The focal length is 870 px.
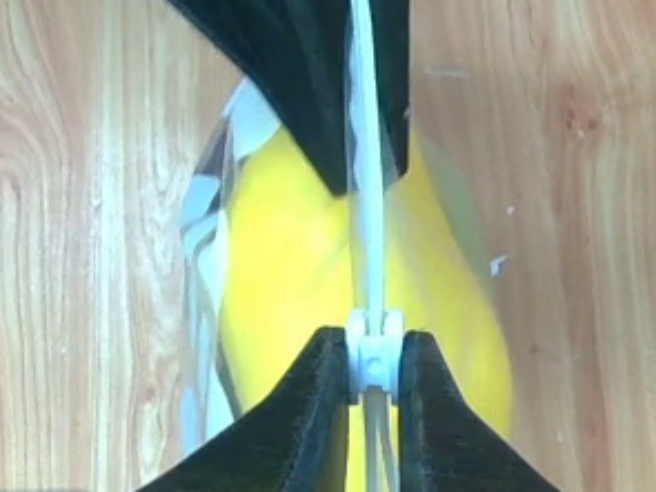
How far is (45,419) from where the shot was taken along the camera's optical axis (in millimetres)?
374

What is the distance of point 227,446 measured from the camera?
0.310 ft

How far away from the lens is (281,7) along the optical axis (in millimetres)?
148

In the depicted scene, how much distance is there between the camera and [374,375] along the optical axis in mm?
136

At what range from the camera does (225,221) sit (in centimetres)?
19.8

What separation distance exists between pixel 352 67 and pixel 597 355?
0.898 ft

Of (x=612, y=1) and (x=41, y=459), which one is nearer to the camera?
(x=41, y=459)

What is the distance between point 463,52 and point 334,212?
0.817ft

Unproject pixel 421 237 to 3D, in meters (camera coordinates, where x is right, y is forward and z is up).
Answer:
(0.021, 0.193, 0.002)

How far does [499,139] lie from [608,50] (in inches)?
2.83

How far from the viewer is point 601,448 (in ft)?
1.225

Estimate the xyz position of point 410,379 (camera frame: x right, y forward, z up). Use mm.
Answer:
(11, 118, -18)

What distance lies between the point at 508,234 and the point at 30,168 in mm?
214

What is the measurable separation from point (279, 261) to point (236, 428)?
0.089 m

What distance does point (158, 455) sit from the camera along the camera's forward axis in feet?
1.218

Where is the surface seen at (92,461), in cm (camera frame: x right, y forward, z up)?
(-9.7, 37.1, -9.0)

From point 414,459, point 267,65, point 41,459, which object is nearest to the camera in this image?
point 414,459

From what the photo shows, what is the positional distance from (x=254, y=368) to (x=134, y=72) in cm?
24.1

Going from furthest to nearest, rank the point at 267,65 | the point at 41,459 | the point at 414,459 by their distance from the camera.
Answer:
the point at 41,459 > the point at 267,65 > the point at 414,459

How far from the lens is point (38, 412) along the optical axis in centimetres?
37.4

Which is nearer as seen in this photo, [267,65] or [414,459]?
[414,459]

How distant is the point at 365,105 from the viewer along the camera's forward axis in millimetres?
143

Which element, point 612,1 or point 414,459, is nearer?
point 414,459
